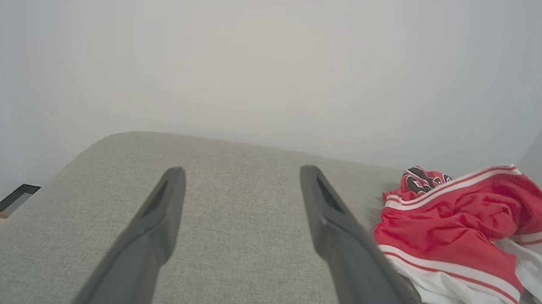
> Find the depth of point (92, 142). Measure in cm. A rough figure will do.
Close to 74 centimeters.
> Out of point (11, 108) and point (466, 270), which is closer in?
It looks like point (466, 270) is nearer.
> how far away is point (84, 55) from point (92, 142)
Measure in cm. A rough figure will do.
Estimated: 24 centimeters.
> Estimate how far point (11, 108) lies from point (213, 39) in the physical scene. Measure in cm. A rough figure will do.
They're about 57 centimeters apart.
